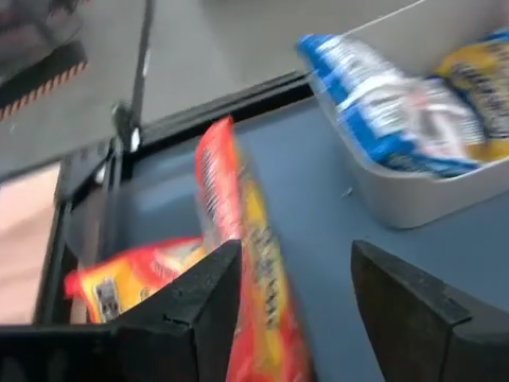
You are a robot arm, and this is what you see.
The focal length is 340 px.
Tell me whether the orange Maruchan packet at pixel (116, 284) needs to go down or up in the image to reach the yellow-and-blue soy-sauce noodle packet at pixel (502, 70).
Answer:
up
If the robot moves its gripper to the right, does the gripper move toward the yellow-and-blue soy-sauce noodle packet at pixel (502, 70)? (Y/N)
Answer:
Y
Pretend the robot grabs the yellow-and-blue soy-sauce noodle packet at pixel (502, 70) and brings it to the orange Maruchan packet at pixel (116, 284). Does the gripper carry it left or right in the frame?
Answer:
left
